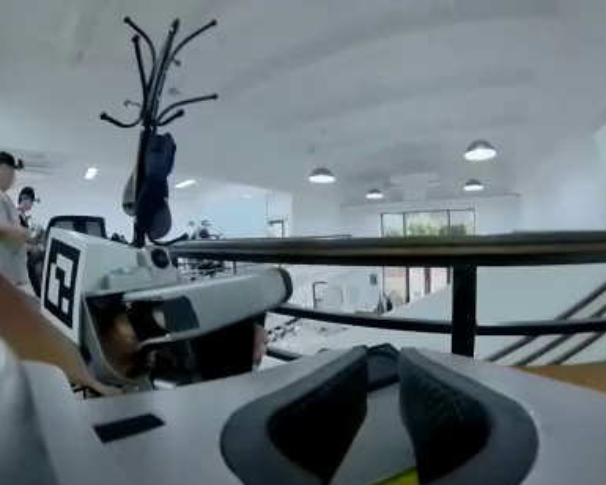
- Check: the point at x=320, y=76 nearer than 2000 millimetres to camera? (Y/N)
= N.
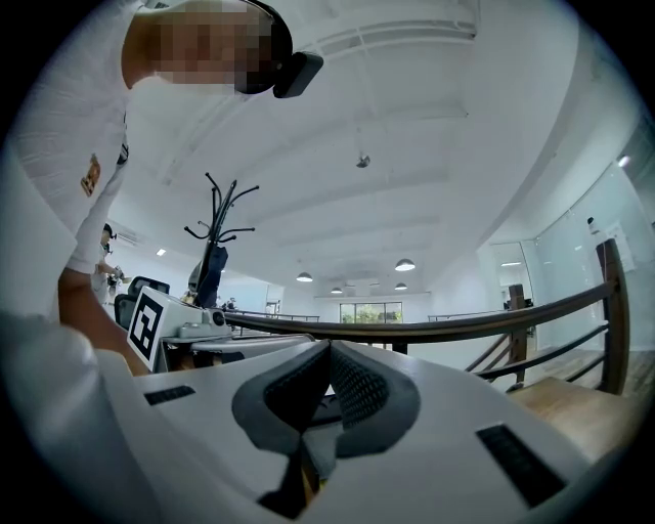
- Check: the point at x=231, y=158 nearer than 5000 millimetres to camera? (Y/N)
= Y.
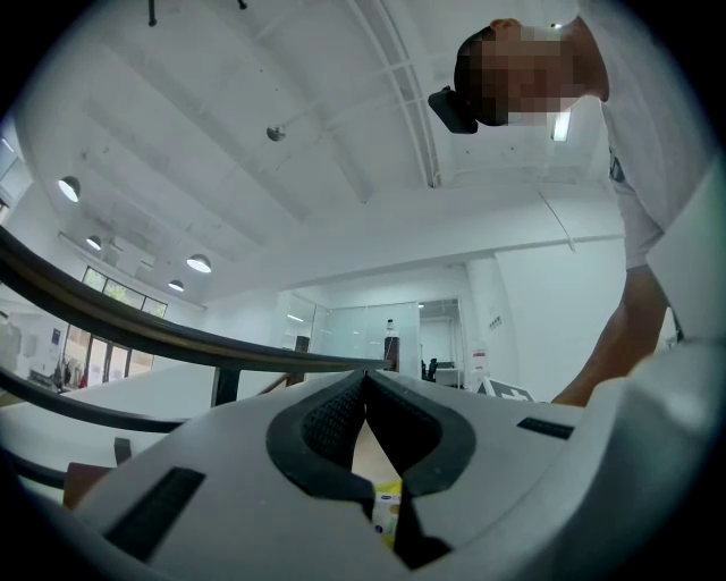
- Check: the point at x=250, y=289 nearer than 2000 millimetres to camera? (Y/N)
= N.
